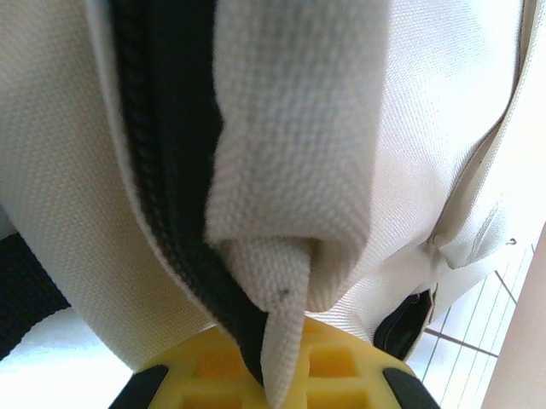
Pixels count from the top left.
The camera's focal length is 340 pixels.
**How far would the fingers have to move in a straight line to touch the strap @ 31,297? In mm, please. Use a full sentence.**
The straight-line distance between the gripper tips and the strap @ 31,297 is 61 mm.

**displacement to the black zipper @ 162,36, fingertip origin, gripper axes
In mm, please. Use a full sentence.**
In the tool frame, the black zipper @ 162,36 is offset from the fingertips by 16 mm left, 73 mm up and 17 mm back.

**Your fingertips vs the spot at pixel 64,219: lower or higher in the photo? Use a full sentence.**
In the photo, the fingertips appear lower than the spot at pixel 64,219.

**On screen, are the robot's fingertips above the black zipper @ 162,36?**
No.

